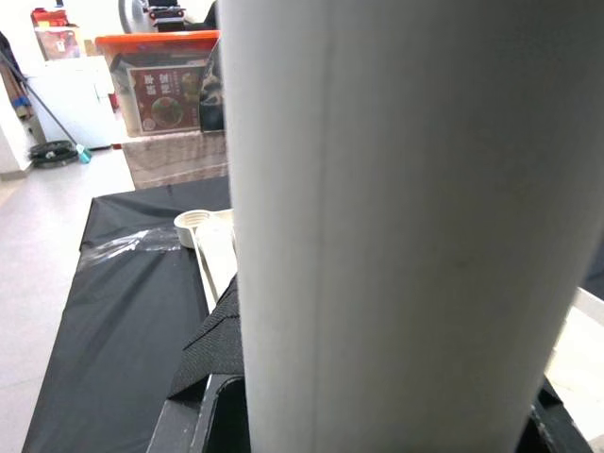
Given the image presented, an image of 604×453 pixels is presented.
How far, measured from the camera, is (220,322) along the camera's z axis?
7.6 centimetres

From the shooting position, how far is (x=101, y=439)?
306mm

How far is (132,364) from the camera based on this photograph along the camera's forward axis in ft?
1.219

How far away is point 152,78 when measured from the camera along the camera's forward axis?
1.115 m

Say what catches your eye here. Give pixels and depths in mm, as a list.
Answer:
- leg (396, 216): 42 mm

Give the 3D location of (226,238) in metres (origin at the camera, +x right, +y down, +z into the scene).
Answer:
(-0.101, 0.021, 0.499)

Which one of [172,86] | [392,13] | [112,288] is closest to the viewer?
[392,13]

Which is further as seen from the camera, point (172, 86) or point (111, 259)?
point (172, 86)

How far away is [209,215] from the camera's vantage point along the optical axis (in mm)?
568

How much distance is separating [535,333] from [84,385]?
0.405m

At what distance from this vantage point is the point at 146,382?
1.154 feet

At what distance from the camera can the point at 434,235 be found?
4.3cm

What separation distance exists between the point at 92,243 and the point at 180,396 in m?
0.590

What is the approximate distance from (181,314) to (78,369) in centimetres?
10.8

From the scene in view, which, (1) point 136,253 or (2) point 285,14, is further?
(1) point 136,253

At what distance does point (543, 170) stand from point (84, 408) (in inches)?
15.72

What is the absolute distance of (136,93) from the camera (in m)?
1.121

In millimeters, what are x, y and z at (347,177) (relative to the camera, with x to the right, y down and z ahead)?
(5, -5, 42)
